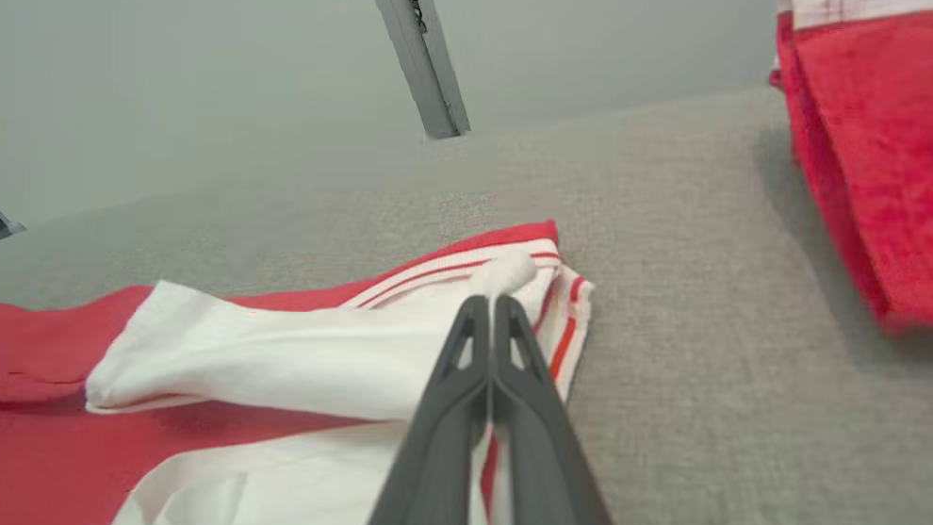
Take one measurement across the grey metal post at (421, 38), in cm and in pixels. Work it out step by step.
Physical size ≈ 6.5 cm
Edges: (394, 48), (443, 31)
Apparent size = √((443 − 394)² + (48 − 31)²) = 52 px
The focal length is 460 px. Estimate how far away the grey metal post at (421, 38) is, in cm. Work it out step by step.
Distance from the camera = focal length × physical size ÷ apparent size = 460 × 6.5 ÷ 52 = 57.5 cm
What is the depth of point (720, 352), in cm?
14.0
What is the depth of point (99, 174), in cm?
82.1
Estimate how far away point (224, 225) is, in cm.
30.0
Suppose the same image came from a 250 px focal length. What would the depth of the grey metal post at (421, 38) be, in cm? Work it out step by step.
Distance from the camera = focal length × physical size ÷ apparent size = 250 × 6.5 ÷ 52 = 31.2 cm
